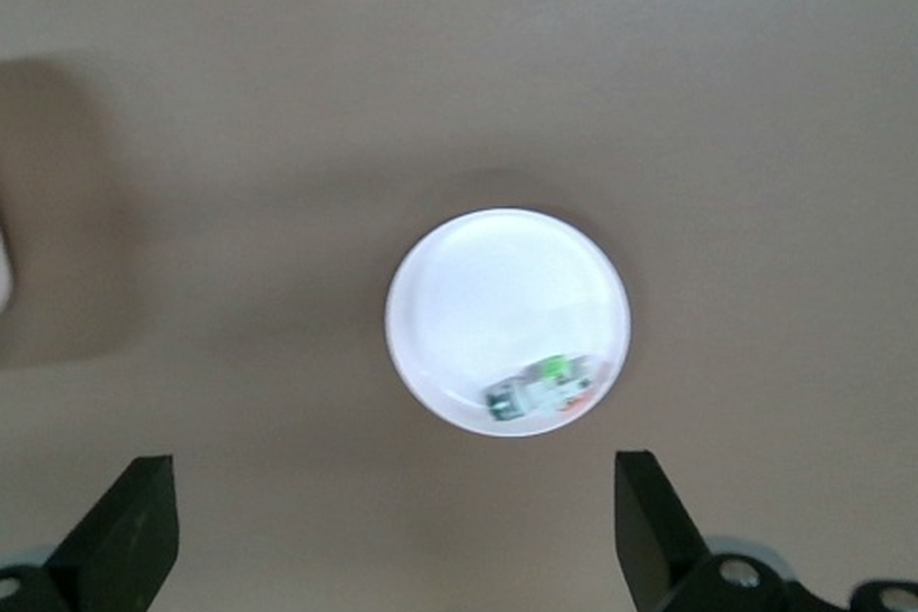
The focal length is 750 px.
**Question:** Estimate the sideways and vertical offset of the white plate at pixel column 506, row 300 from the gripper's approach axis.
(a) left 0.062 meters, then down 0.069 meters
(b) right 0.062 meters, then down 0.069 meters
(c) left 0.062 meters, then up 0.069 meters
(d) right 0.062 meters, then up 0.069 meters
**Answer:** (b)

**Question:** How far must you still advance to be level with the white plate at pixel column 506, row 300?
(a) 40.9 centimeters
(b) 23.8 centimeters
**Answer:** (a)

